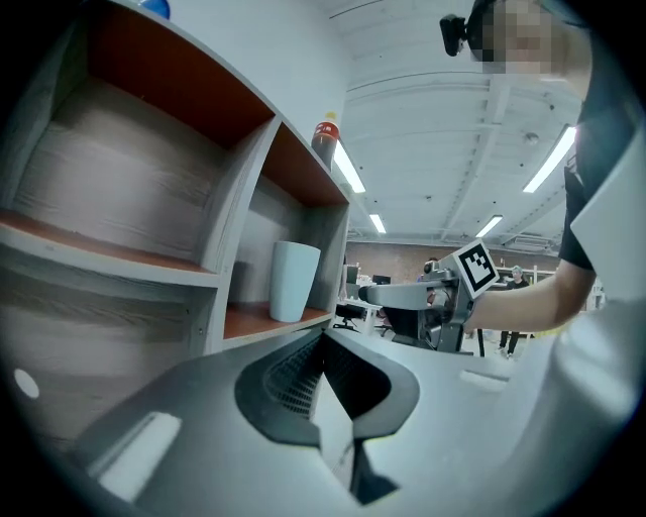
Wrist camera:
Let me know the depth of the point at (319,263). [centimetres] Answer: Roughly 37.2 centimetres.
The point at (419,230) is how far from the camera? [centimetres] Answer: Roughly 375.0 centimetres from the viewpoint.
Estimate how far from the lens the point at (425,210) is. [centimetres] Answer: Estimated at 300.3 centimetres.
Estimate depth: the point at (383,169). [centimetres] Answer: Around 218.9 centimetres.
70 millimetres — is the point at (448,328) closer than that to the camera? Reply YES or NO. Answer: NO
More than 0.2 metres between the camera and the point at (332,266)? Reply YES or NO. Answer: YES
